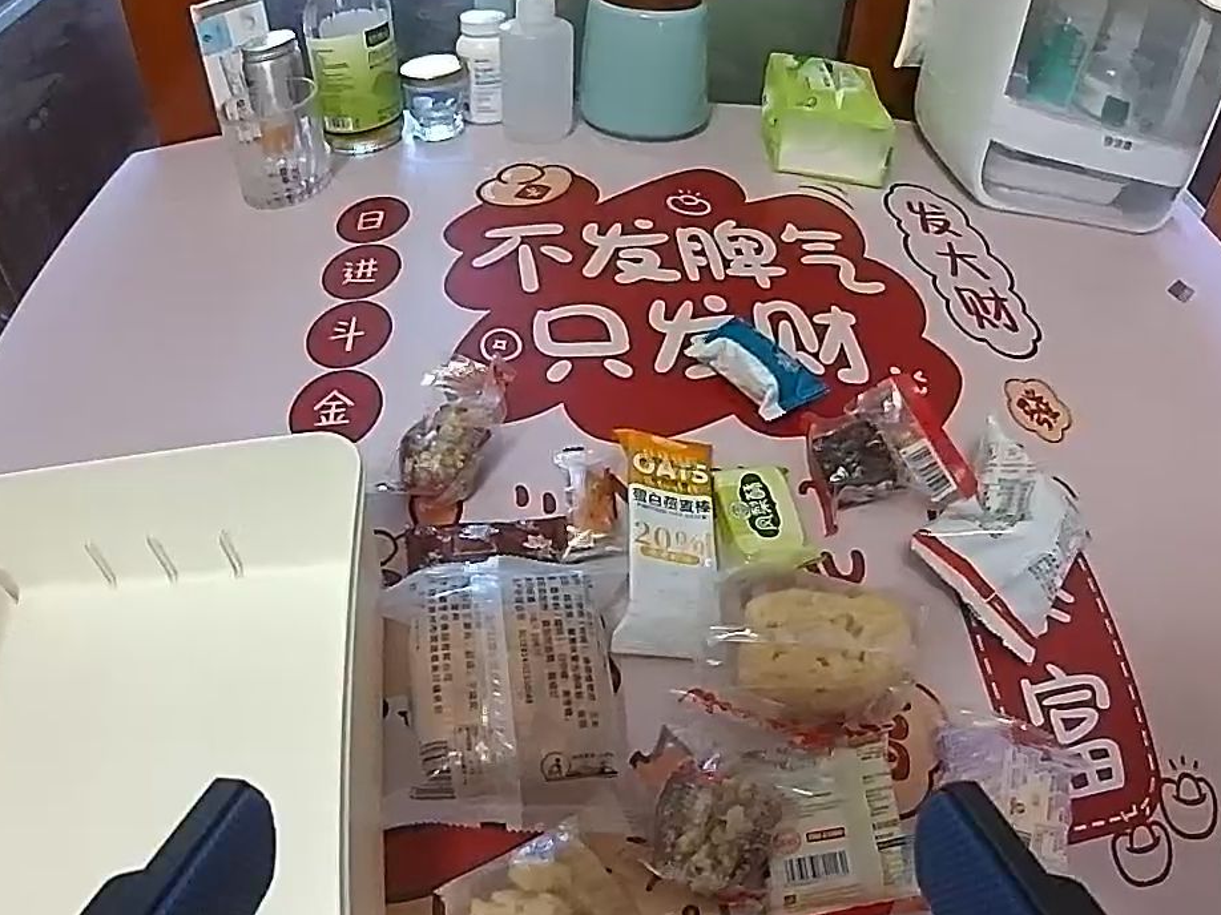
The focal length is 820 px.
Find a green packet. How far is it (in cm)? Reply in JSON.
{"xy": [823, 115], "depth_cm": 56.6}
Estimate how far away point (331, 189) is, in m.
0.592
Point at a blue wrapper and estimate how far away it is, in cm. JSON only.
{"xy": [734, 349], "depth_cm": 44.5}
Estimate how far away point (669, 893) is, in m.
0.311
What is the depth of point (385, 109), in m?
0.599
